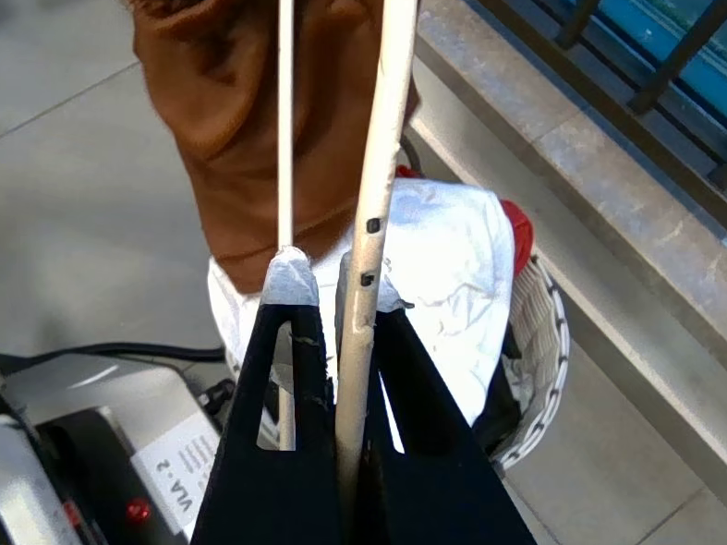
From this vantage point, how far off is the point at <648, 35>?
about 30.9 in

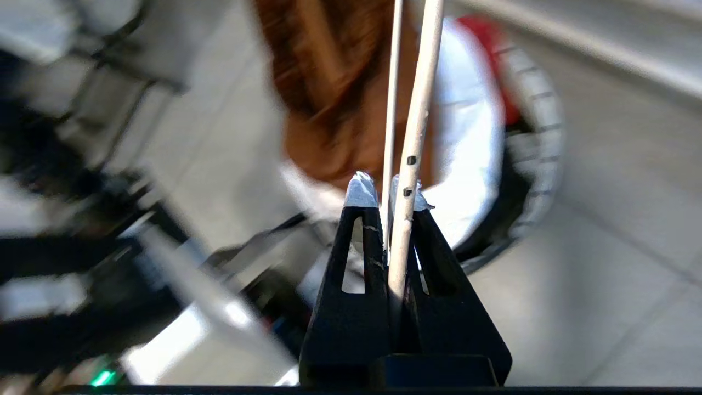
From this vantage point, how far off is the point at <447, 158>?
about 17.9 in

